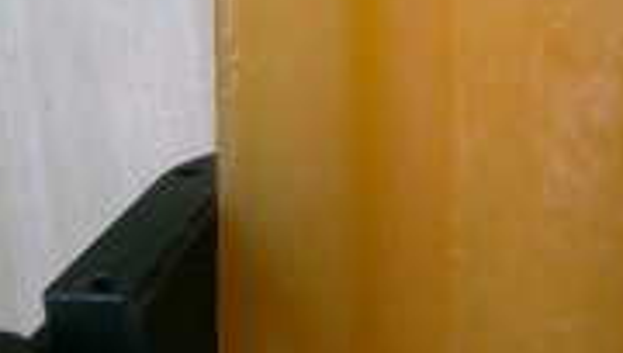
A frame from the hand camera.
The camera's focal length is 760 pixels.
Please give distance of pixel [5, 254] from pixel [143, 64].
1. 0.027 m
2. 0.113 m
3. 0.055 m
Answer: 3
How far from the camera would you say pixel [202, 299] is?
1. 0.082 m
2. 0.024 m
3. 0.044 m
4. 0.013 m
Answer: 1
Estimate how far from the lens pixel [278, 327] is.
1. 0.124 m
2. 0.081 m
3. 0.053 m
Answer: 2
